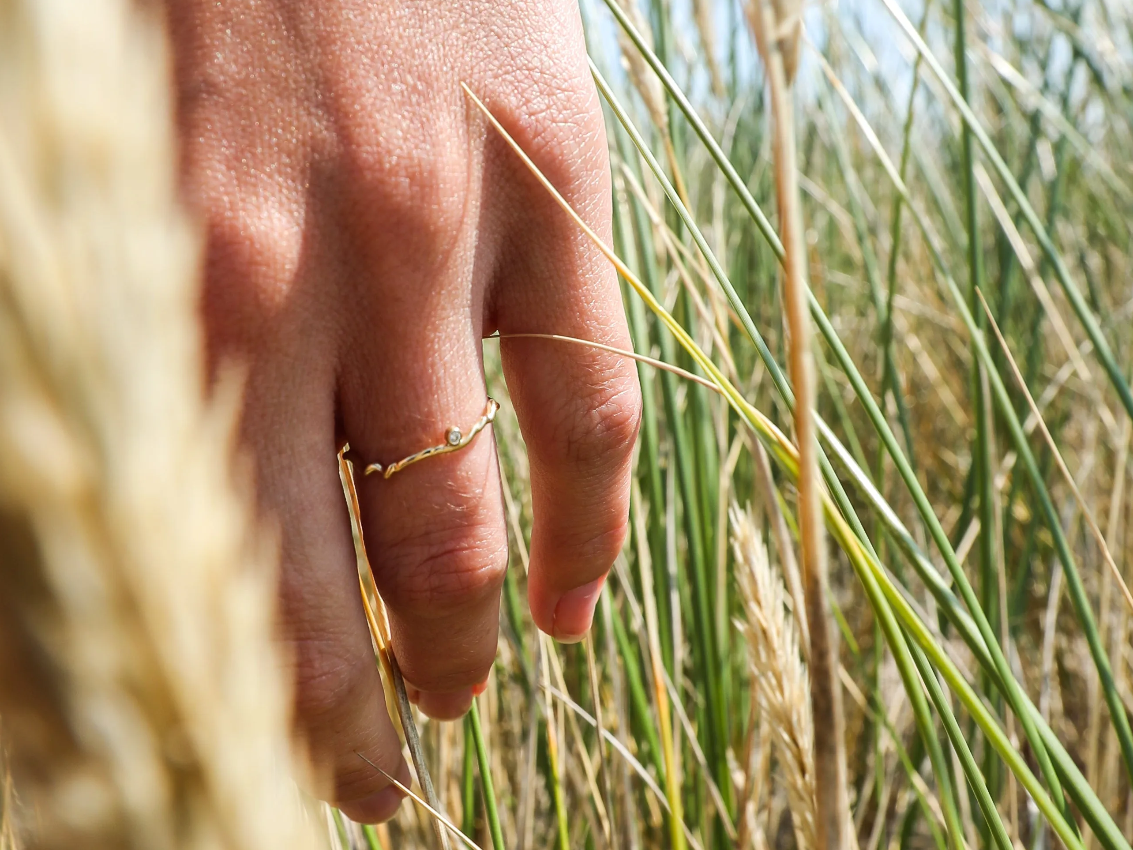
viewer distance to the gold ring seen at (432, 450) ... 7.4 inches.
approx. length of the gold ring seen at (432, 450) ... 0.7 inches.
